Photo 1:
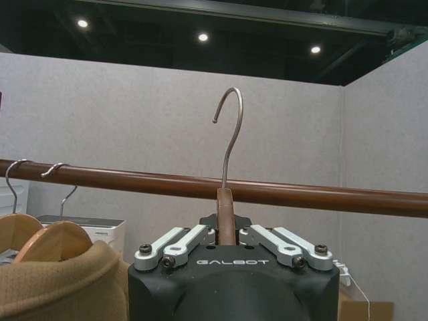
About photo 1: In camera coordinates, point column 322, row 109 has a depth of one hundred ninety-nine centimetres.
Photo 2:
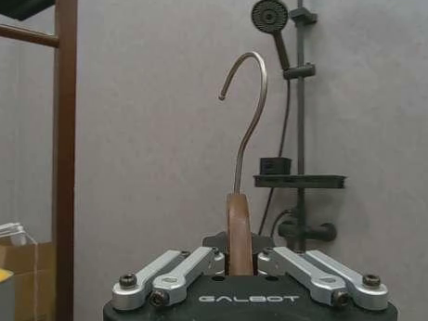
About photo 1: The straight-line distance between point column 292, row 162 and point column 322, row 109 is forty-seven centimetres.
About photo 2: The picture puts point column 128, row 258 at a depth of one hundred seventy-four centimetres.
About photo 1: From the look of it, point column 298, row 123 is one hundred ninety-eight centimetres from the camera.
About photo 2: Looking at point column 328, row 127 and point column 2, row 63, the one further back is point column 2, row 63.
